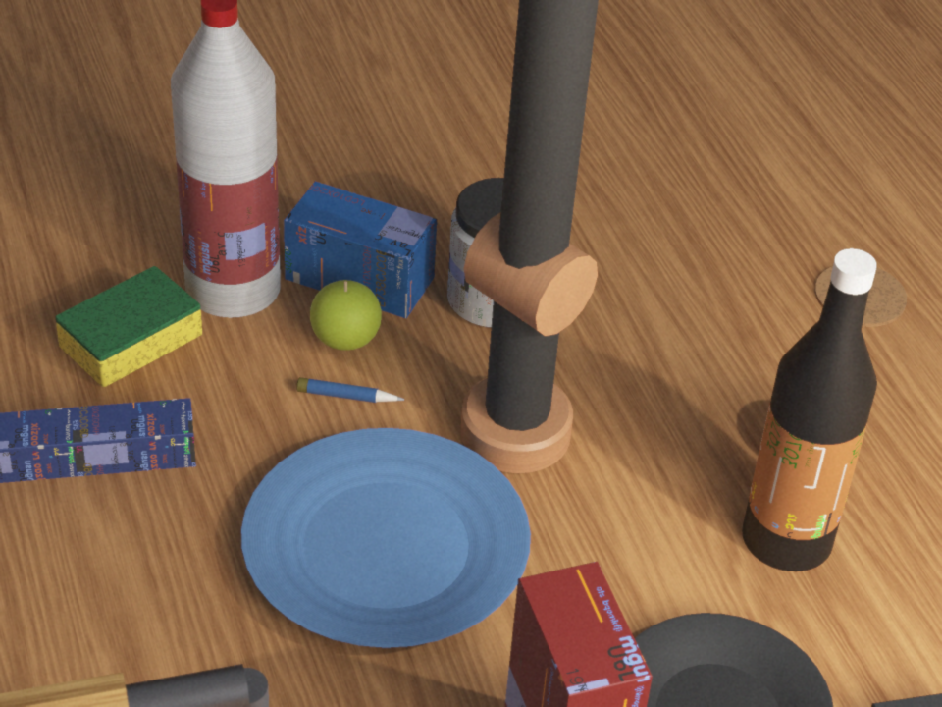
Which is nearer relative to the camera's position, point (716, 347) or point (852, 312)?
point (852, 312)

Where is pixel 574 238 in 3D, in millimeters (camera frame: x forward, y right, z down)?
(1852, 101, -112)

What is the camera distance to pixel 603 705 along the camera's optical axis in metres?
1.252

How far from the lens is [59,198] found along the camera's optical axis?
1.857 metres

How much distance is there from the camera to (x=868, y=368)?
1436 millimetres

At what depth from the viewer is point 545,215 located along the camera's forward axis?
1.450 metres

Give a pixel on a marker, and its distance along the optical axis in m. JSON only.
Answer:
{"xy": [343, 391], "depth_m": 1.669}

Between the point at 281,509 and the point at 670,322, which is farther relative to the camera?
the point at 670,322

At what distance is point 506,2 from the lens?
2.145 metres

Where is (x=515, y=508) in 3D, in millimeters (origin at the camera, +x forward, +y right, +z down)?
(1571, 37, 127)

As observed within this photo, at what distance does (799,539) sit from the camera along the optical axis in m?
1.532

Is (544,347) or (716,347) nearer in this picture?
(544,347)

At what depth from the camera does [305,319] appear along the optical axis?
174.9 cm

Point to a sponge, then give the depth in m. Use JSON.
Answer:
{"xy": [129, 325], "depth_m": 1.678}

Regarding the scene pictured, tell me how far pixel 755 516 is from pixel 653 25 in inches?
30.10

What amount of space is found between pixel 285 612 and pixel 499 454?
9.46 inches

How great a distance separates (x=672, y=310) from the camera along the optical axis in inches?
70.19

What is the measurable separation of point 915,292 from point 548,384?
0.435 meters

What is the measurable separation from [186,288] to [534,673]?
61.4 centimetres
